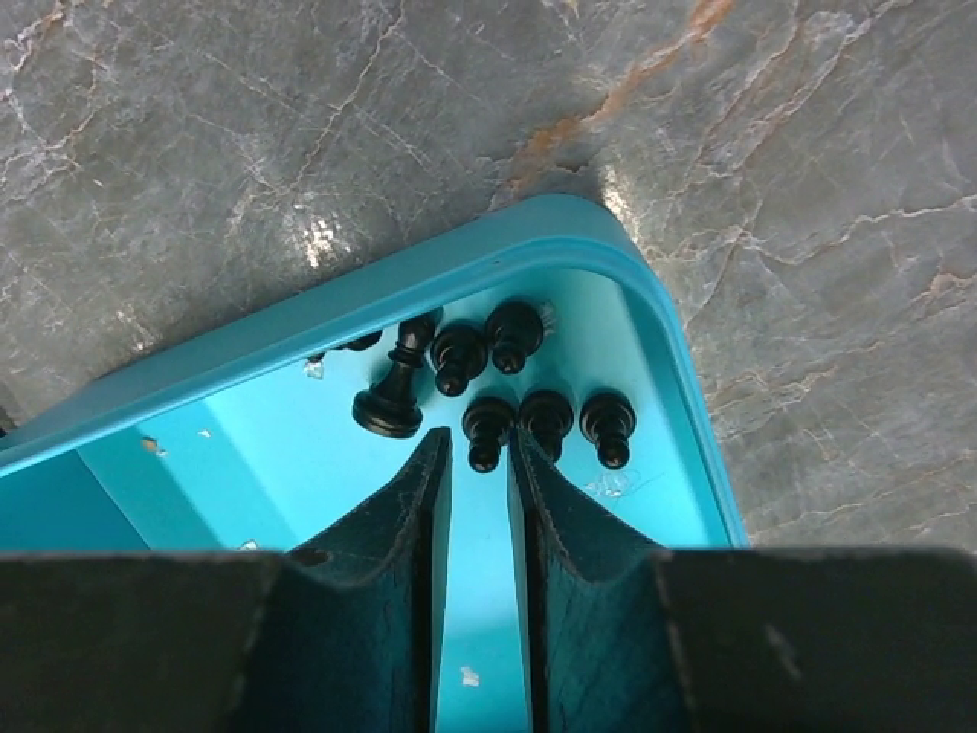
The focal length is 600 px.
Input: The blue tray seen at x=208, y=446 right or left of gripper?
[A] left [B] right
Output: A
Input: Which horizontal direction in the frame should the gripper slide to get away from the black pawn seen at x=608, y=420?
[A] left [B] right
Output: A
